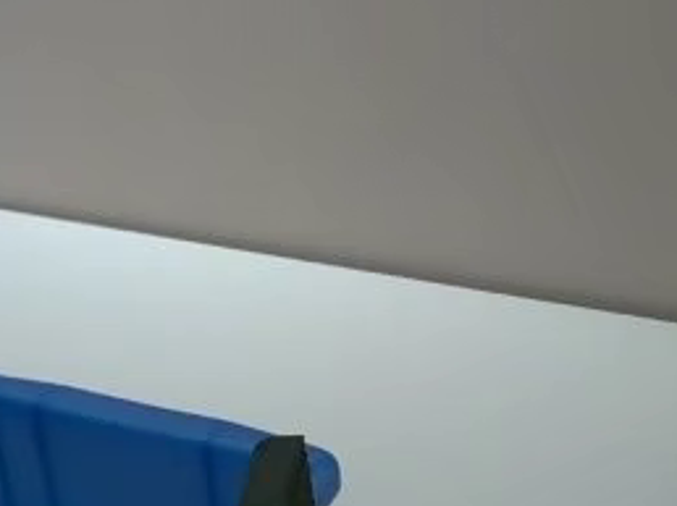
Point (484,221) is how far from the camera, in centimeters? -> 60.9 centimeters
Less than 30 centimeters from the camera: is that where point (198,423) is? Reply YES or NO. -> NO
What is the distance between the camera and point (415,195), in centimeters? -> 62.0 centimeters
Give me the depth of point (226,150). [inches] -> 26.2 inches
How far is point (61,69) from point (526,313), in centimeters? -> 33.6 centimeters
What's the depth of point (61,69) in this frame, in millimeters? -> 688 millimeters
